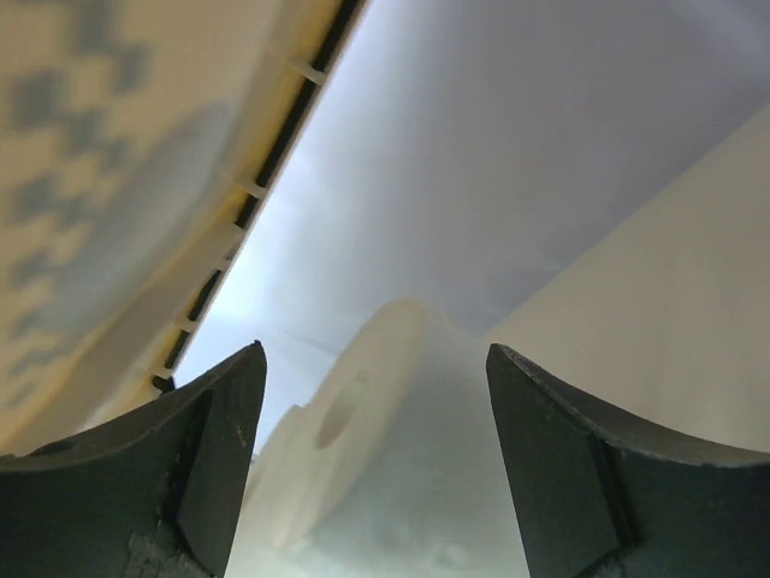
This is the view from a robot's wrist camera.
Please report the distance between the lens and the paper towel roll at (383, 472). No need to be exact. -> 14 centimeters
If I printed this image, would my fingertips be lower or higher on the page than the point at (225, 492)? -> higher
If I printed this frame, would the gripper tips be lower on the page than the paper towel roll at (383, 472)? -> no
